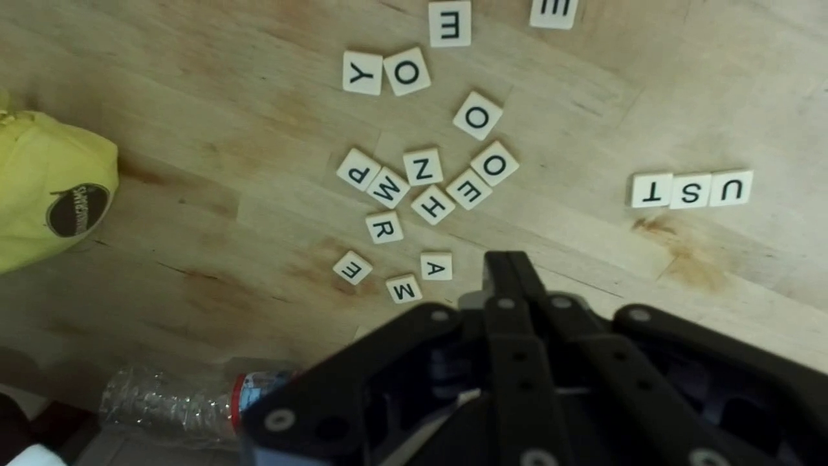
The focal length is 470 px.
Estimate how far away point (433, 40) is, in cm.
21.8
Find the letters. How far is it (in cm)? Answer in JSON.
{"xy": [434, 204], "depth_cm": 26.4}
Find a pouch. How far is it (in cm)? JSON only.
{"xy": [55, 185], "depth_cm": 23.5}
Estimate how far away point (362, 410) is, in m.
0.09
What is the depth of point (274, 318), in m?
0.33
